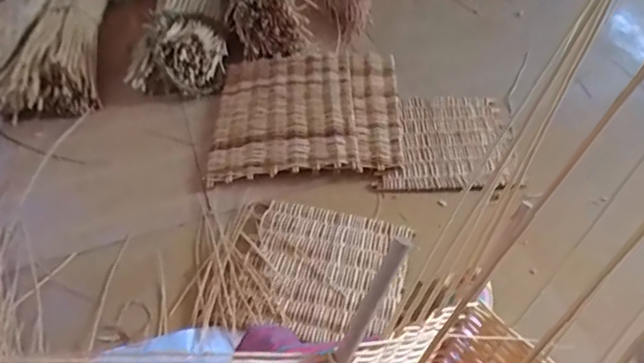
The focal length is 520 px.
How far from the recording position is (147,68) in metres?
1.332

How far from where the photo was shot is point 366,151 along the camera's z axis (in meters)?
1.216

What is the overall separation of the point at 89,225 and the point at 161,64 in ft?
1.488

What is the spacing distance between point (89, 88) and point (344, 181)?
28.29 inches

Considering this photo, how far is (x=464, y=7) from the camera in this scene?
1613 mm

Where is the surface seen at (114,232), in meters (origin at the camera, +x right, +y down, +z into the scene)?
(-0.465, 0.114, 1.158)

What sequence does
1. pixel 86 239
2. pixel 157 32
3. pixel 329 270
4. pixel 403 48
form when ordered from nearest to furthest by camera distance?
pixel 329 270 < pixel 86 239 < pixel 157 32 < pixel 403 48

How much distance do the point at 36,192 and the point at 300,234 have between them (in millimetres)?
633

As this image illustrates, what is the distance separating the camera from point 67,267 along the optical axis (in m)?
1.064

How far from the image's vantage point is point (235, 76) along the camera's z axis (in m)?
1.459

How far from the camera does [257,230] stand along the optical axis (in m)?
1.101

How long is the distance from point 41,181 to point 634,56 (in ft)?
5.277

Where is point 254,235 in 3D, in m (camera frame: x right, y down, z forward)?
(-0.142, 0.113, 1.097)

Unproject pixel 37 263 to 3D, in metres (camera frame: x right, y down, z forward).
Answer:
(-0.628, 0.181, 1.141)

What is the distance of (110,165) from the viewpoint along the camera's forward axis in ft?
4.140

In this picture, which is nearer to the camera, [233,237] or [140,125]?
[233,237]

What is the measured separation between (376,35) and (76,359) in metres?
1.121

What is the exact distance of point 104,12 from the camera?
5.227 ft

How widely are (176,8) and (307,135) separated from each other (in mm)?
562

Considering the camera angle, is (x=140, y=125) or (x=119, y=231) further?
(x=140, y=125)

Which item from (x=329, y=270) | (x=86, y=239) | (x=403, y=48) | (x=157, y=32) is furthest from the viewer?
(x=403, y=48)

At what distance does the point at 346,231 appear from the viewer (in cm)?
108.8

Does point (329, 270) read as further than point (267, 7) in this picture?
No
